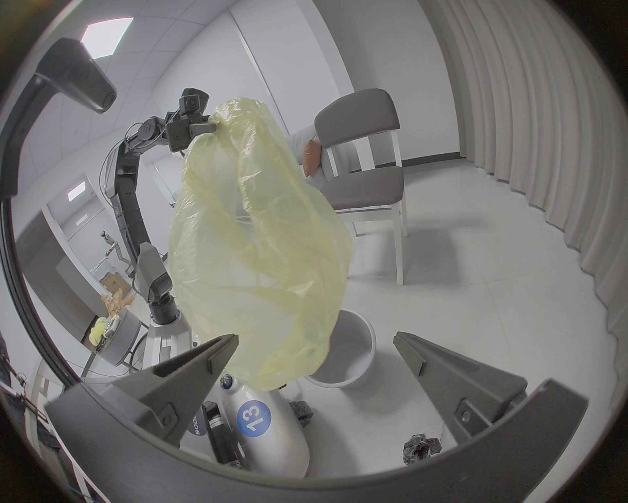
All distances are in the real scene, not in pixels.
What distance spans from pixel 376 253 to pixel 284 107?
2118 mm

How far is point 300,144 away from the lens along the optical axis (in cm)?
170.9

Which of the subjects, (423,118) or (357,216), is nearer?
(357,216)

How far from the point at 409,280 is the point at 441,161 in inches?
74.55

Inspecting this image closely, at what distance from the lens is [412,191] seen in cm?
132.0

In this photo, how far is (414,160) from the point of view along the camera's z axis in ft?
5.84

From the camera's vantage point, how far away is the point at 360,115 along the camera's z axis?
616 mm

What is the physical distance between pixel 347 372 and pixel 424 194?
1401mm

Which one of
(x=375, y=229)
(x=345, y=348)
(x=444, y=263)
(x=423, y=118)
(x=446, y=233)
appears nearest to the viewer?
(x=345, y=348)

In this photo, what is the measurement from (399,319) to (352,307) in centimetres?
21.6

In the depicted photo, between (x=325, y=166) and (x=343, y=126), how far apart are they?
0.69 metres

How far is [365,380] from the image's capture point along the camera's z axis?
0.45 metres

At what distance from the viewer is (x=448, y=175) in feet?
4.32

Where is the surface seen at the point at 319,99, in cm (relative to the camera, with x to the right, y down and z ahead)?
(6.3, -178.5, 157.2)

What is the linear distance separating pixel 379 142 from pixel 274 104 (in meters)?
1.42

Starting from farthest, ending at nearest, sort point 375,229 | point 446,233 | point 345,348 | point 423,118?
1. point 423,118
2. point 375,229
3. point 446,233
4. point 345,348

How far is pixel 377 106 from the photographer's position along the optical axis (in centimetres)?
56.0

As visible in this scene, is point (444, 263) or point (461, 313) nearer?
point (461, 313)

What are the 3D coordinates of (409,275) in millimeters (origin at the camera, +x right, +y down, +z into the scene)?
(462, 111, 745)

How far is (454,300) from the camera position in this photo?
1.829ft

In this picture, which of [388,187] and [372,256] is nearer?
[388,187]

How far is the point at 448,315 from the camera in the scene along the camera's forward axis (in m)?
0.53

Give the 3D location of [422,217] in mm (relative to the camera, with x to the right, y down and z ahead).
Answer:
(739, -235, 1023)
